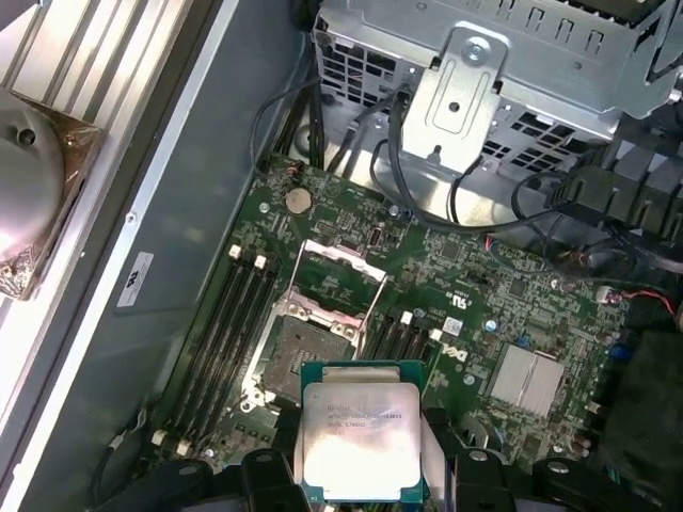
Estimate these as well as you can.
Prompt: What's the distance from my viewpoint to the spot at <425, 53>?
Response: The spot at <425, 53> sits about 254 millimetres away.

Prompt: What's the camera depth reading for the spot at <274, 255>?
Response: Its depth is about 328 millimetres.

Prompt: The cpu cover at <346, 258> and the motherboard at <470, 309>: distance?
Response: I'd say 102 millimetres.

